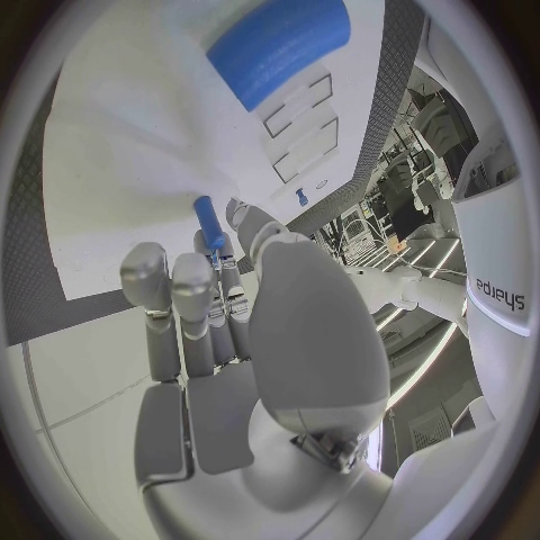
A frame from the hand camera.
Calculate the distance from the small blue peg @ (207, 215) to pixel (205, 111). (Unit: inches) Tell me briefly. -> About 2.7 in apart.
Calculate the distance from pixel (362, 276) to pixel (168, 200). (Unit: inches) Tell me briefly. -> About 19.1 in apart.
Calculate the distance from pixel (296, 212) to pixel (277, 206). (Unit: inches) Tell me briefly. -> About 3.2 in apart.
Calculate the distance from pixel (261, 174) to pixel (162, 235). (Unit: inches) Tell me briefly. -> About 4.9 in apart.
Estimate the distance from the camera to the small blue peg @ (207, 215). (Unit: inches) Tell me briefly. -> Looks like 4.9 in.
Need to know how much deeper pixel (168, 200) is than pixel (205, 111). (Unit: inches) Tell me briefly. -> Estimated 1.7 in.
